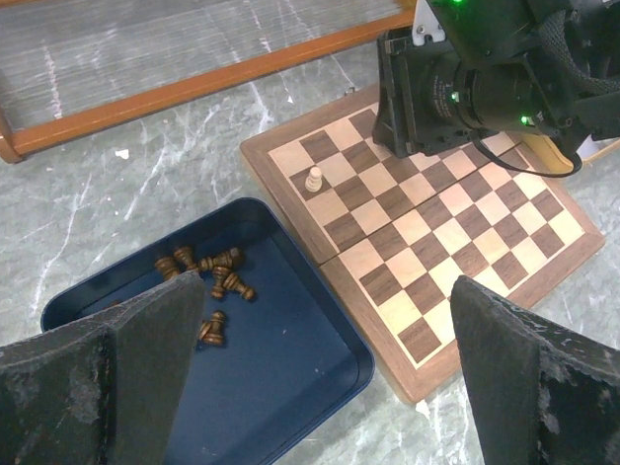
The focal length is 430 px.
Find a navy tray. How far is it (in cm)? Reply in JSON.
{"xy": [270, 383], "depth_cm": 35.9}
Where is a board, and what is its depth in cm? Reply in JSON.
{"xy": [419, 220], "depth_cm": 42.2}
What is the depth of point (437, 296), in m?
0.397
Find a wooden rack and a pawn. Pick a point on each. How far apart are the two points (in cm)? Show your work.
Wooden rack: pixel (20, 143), depth ≈ 37.0 cm
Pawn: pixel (232, 282), depth ≈ 37.2 cm
Offset in the image plane ≈ 22.3 cm
Depth offset = 37.2 − 37.0 = 0.2 cm
Distance = √(offset in the image plane² + depth offset²) = √(22.3² + 0.2²) = 22.3 cm
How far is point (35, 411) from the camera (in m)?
0.068
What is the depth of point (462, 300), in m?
0.134
